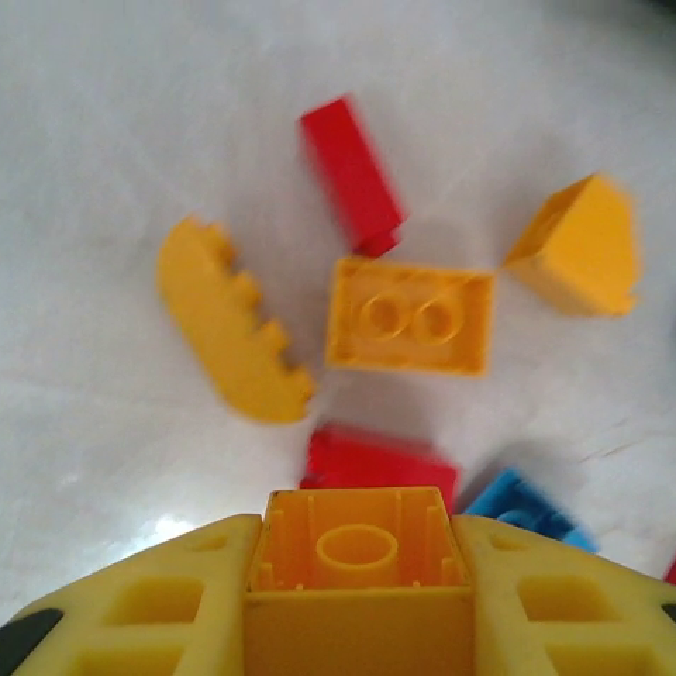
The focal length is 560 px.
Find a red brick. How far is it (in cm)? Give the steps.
Position in the image: (352, 173)
Edges: (316, 109), (387, 251)
Size in the image = √((387 - 316)² + (251 - 109)²) = 159 px
Real size ≈ 4.3 cm
Distance from the camera = focal length × real size / size in the image = 560 × 4.3 / 159 = 15.1 cm
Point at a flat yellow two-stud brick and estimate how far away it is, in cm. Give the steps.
Position in the image: (409, 316)
Edges: (328, 311), (491, 323)
Size in the image = √((491 - 328)² + (323 - 311)²) = 163 px
Real size ≈ 4.9 cm
Distance from the camera = focal length × real size / size in the image = 560 × 4.9 / 163 = 16.8 cm
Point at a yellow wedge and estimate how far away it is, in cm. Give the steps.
Position in the image: (578, 248)
Edges: (552, 306), (628, 198)
Size in the image = √((628 - 552)² + (306 - 198)²) = 132 px
Real size ≈ 4.0 cm
Distance from the camera = focal length × real size / size in the image = 560 × 4.0 / 132 = 17.0 cm
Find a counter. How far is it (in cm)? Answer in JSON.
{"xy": [38, 211], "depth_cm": 17.4}
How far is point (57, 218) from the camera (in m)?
0.175
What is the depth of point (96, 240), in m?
0.176
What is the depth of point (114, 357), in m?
0.178
